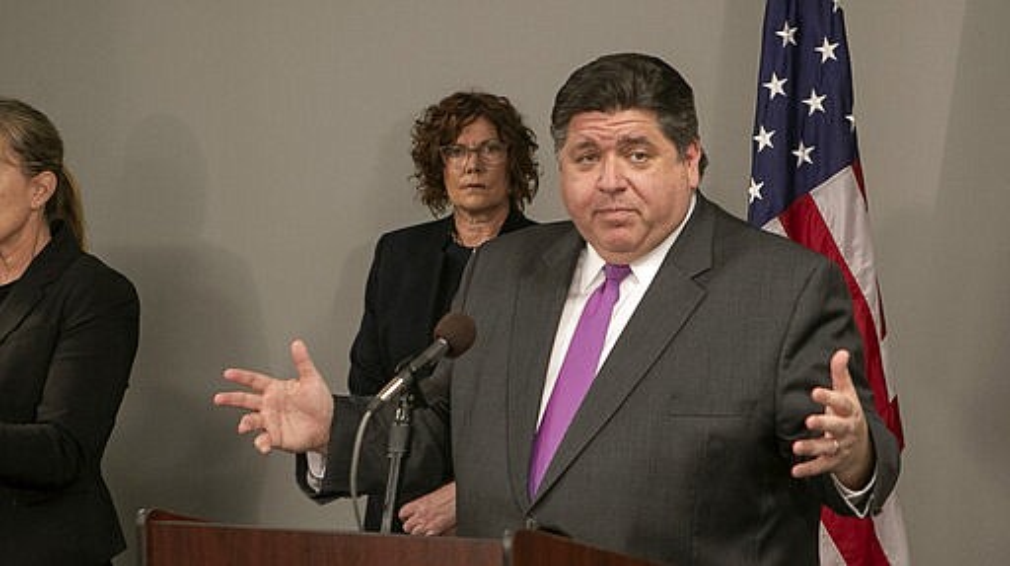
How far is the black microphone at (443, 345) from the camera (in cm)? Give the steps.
Edges: (374, 410), (469, 316)
Real size across the view: about 20.2 cm
Size in pixels = sqrt((469 - 374)^2 + (410 - 316)^2) = 134 px
Focal length: about 1810 px
Distance = focal length * real size / size in pixels = 1810 * 20.2 / 134 = 272.9 cm
